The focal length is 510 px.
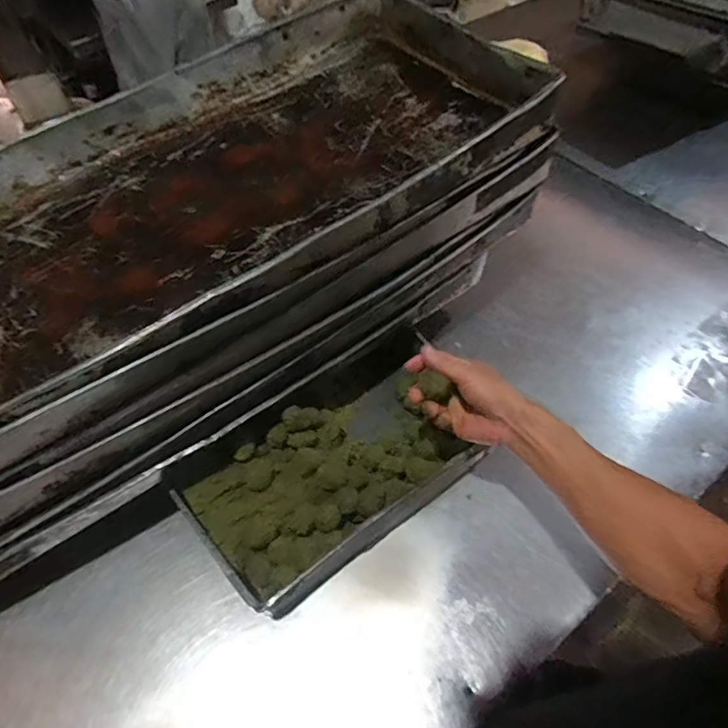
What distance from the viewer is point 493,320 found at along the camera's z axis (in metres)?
0.803

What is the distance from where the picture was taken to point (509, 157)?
0.575 m

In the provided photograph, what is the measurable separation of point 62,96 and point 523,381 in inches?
80.40

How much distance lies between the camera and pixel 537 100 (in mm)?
539

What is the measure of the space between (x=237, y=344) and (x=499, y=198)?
13.93 inches

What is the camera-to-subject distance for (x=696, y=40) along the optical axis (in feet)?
3.307

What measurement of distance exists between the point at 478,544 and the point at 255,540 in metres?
0.261

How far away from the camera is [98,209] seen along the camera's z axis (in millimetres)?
601

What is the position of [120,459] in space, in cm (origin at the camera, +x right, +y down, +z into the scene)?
(-24.6, 9.6, 51.8)

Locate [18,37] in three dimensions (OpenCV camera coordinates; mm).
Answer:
(-1460, -1379, 2168)

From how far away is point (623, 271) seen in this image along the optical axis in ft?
2.838

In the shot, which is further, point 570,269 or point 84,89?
point 84,89

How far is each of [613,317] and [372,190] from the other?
463 mm

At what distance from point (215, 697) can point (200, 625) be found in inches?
2.94

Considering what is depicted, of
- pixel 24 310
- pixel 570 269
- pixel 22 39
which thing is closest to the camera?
pixel 24 310

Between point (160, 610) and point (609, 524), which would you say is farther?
point (160, 610)

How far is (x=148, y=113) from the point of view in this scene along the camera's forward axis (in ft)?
2.178

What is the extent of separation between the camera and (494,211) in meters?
0.631

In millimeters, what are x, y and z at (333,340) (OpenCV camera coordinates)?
(-37, -28, 611)

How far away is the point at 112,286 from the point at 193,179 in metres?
0.168

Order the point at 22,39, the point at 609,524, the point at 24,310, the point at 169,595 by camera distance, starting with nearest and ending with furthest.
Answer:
the point at 609,524 → the point at 24,310 → the point at 169,595 → the point at 22,39

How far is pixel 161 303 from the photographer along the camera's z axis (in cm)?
51.2

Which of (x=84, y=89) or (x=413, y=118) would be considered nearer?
(x=413, y=118)
